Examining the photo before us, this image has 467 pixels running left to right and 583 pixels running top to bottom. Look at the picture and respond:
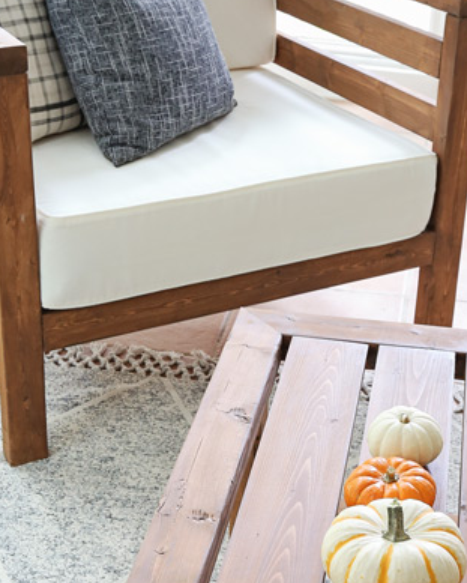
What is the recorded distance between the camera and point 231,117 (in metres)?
2.02

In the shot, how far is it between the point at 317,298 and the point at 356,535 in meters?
1.28

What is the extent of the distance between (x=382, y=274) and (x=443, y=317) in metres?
0.19

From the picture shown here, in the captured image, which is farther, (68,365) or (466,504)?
(68,365)

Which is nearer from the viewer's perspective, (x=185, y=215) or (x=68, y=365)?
(x=185, y=215)

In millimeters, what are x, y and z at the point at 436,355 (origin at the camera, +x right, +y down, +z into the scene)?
(268, 84, 1508)

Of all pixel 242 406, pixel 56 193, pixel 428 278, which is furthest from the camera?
pixel 428 278

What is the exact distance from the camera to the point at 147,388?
6.67 feet

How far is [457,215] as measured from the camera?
6.55 feet

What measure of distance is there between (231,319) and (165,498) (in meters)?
1.05

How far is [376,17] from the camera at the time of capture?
2031 millimetres

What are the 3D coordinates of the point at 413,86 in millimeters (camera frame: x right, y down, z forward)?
(534, -608, 3378)

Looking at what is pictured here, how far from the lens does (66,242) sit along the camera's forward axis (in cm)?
164

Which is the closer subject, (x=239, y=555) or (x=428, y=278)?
(x=239, y=555)

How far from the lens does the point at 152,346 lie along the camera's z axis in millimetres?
2171

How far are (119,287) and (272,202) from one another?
0.28 meters

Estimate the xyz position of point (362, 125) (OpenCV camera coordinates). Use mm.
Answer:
(228, -294, 2013)

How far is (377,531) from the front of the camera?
1113 millimetres

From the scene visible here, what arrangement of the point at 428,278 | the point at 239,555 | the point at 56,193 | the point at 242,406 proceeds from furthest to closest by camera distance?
1. the point at 428,278
2. the point at 56,193
3. the point at 242,406
4. the point at 239,555

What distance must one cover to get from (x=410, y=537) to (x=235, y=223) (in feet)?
2.53

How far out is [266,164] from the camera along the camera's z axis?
1831 mm

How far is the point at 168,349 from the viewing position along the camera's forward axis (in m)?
2.16

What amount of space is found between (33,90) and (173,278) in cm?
39
